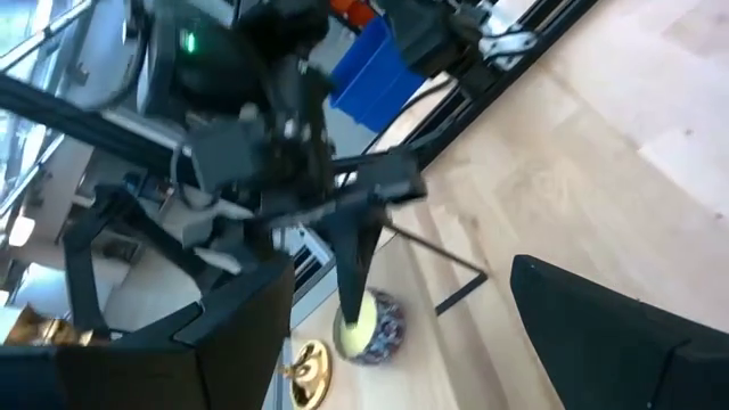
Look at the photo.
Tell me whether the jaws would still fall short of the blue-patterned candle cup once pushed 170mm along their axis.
no
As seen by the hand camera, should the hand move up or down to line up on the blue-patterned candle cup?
down
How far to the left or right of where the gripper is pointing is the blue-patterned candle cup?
left by 9mm
